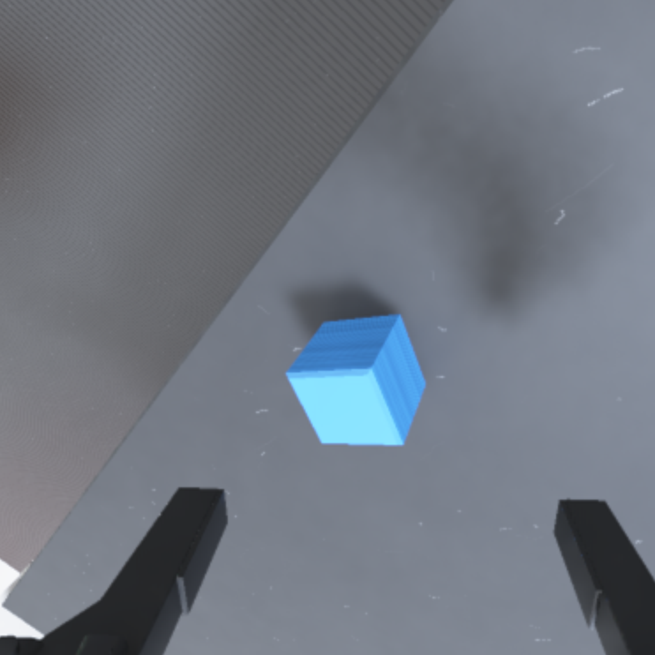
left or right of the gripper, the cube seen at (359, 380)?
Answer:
From what I can see, left.
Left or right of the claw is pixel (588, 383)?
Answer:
Right, as far as I can tell.
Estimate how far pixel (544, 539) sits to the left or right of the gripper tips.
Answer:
Around 67 millimetres to the right.
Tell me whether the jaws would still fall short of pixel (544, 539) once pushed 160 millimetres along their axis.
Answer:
no
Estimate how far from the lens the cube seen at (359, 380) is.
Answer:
It's roughly 146 millimetres from the lens.
